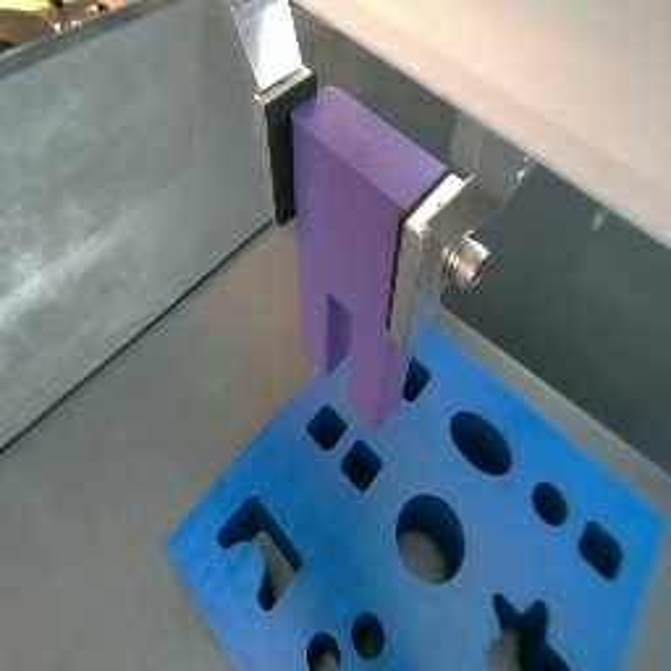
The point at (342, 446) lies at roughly 288mm from the camera.
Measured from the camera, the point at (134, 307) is 398mm away.
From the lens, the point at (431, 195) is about 116mm away.
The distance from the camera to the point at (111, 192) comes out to 396mm.
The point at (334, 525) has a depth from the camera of 261mm.
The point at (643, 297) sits 300mm from the camera.
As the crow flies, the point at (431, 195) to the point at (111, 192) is 376mm.
